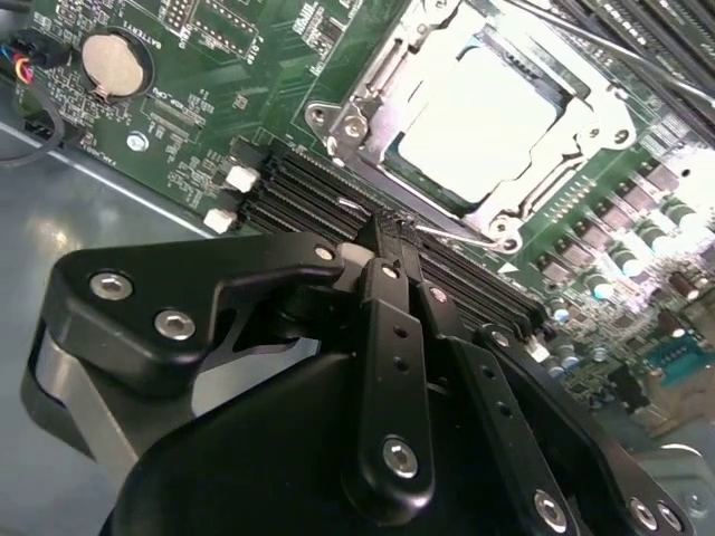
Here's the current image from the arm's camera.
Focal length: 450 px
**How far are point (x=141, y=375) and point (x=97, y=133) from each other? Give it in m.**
It's about 0.136 m.

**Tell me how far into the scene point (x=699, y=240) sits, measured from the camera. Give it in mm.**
180 mm from the camera.

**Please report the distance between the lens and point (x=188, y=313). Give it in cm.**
Estimated at 7.4 cm.

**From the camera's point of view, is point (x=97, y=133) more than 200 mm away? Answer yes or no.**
No

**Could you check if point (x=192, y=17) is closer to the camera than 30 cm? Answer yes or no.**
Yes

